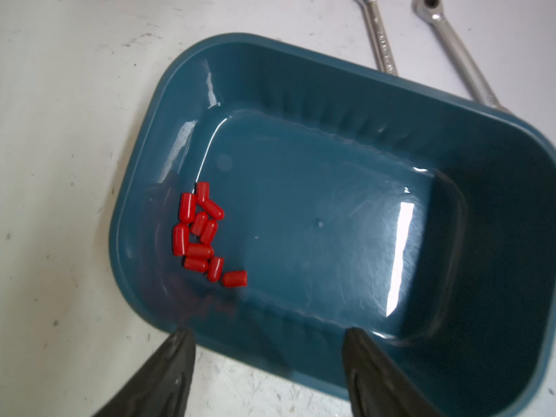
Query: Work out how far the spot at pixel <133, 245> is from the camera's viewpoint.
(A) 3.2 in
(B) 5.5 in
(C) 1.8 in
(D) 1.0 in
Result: B
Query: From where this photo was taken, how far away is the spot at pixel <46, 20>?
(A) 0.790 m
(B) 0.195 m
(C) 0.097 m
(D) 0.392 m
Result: B
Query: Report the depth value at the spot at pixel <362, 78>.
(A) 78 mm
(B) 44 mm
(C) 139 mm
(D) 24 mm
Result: C
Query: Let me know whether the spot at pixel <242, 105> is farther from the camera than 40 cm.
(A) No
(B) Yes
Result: A
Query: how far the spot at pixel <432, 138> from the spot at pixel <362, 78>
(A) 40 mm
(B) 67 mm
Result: B
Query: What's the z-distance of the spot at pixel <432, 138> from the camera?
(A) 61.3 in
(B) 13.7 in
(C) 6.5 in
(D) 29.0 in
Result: C
